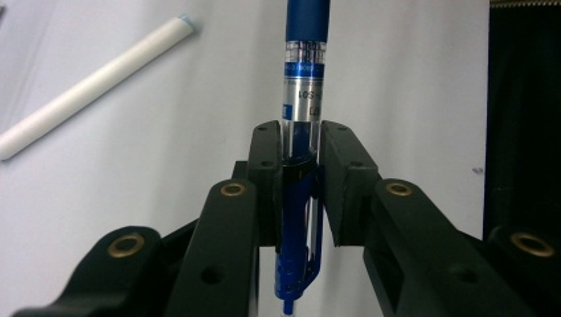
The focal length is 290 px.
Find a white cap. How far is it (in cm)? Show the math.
Position in the image: (93, 85)
Endpoints: (89, 76), (101, 94)
Size in the image = √((101 - 89)² + (94 - 76)²) = 22 px
True size ≈ 1.2 cm
Distance = focal length · true size / size in the image = 290 · 1.2 / 22 = 15.8 cm
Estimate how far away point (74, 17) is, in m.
0.198
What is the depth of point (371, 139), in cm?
15.9
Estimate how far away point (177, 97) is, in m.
0.176
